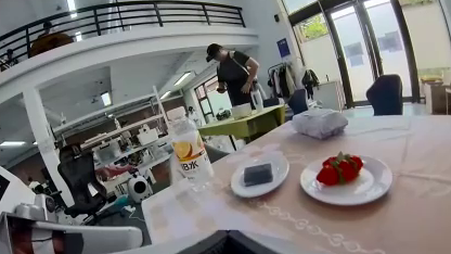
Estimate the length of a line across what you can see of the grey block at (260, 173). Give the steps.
Physical span ≈ 5.8 cm
Endpoints: (243, 177), (272, 171)
Span in pixels = sqrt((272 - 243)^2 + (177 - 171)^2) = 30 px
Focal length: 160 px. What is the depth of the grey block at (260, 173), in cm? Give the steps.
Distance = focal length * physical span / span in pixels = 160 * 5.8 / 30 = 30.9 cm
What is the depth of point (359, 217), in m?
0.166
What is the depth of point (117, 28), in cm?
241.2
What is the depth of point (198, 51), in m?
3.572
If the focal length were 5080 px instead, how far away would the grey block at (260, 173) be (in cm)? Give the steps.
Distance = focal length * physical span / span in pixels = 5080 * 5.8 / 30 = 982.1 cm
